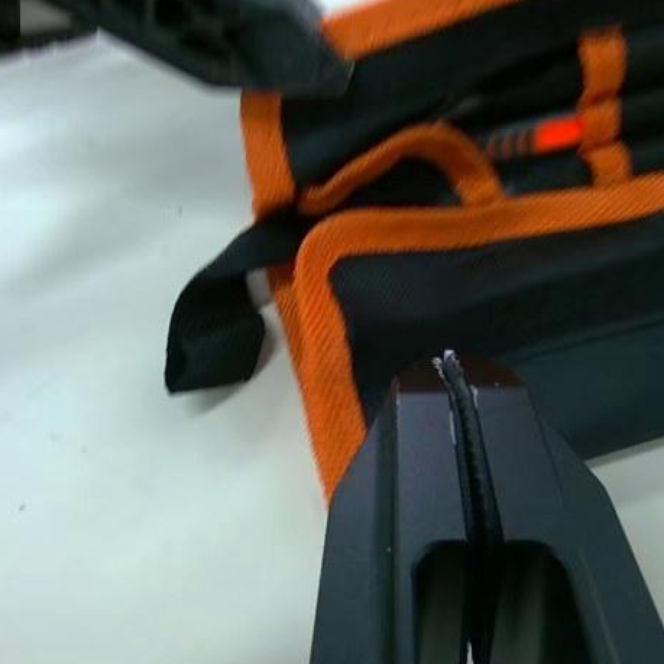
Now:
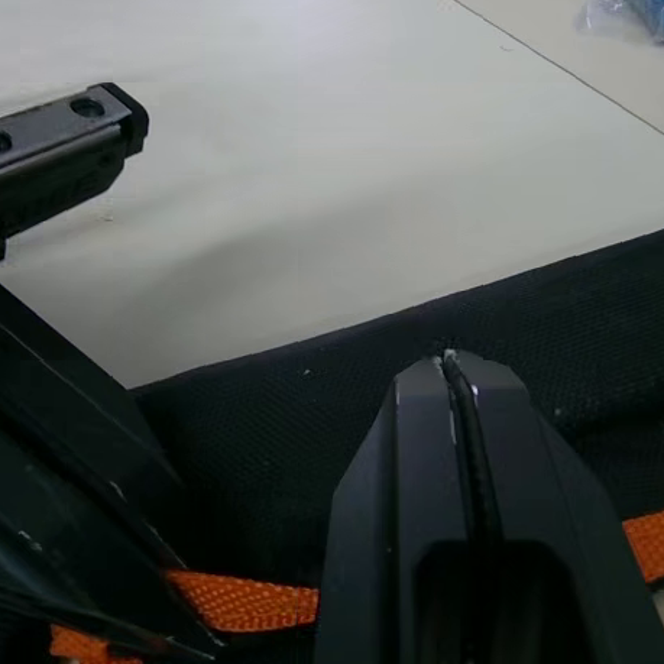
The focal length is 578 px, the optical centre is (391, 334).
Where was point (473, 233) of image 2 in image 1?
hidden
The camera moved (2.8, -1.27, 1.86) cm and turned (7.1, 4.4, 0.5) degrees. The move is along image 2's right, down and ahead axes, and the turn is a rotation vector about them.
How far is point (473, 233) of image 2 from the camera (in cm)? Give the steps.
Match in image 1: hidden, so can't triangulate
Depth by eye ≈ 17.3 cm
